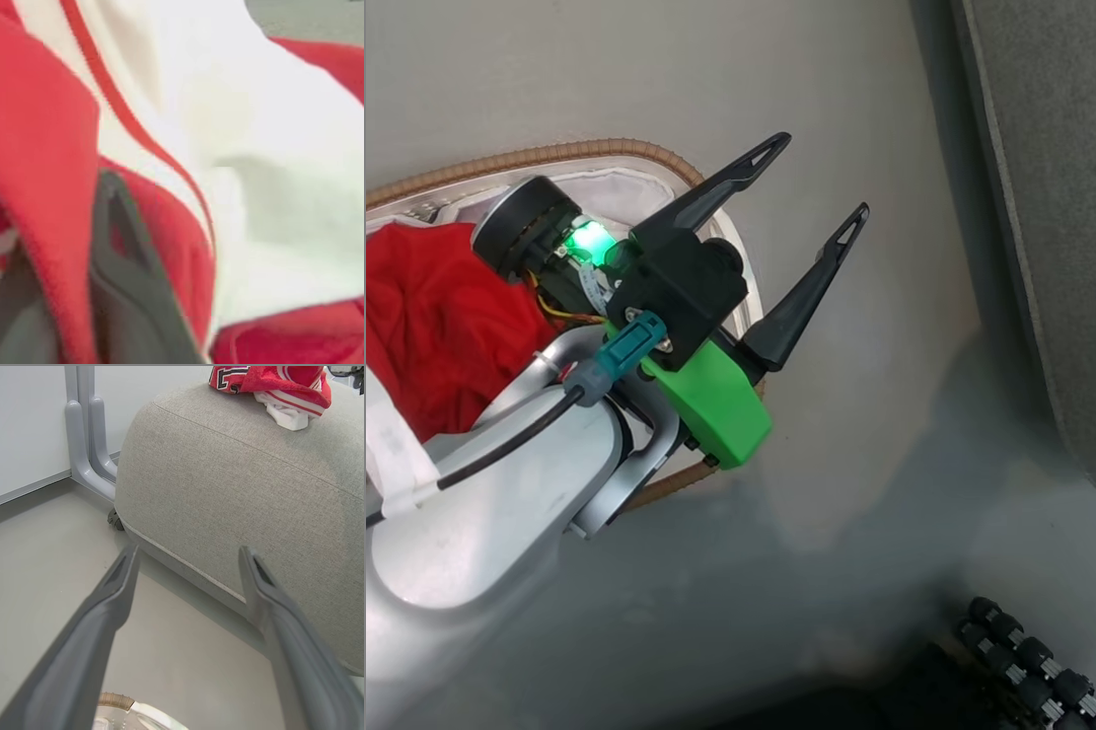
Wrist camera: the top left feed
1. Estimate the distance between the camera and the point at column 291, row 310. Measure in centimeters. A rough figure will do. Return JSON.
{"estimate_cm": 15}
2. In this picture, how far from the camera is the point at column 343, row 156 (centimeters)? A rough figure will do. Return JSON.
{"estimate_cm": 14}
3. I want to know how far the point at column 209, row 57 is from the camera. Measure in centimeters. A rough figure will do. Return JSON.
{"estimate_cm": 14}
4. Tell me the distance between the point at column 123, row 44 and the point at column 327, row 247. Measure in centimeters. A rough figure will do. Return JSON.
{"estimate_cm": 7}
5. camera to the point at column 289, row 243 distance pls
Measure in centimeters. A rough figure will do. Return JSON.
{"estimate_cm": 14}
